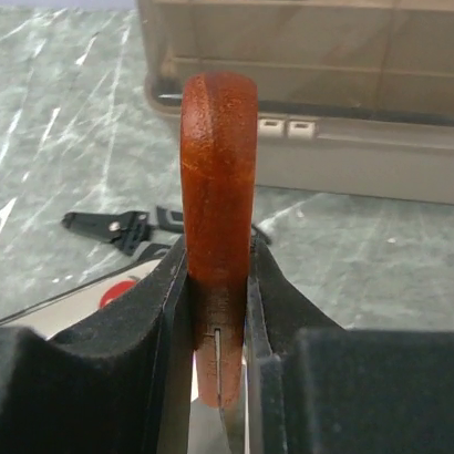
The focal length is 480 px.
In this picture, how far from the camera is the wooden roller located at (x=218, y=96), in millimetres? ~85 mm
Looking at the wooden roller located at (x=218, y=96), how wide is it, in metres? ~0.013 m
